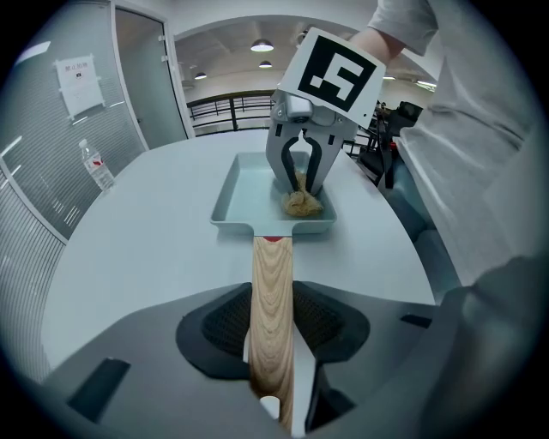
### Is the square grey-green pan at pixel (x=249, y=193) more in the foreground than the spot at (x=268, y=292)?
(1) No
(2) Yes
1

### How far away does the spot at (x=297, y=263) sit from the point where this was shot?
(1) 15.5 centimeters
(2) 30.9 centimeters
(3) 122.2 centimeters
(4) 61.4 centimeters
1

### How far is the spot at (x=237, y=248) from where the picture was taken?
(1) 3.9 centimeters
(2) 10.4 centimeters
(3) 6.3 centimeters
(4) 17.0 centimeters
4

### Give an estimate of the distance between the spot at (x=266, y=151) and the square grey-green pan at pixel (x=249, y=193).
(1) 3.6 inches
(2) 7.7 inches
1

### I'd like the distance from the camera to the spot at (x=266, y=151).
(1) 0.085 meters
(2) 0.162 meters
2

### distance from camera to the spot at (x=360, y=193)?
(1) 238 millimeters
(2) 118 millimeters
1

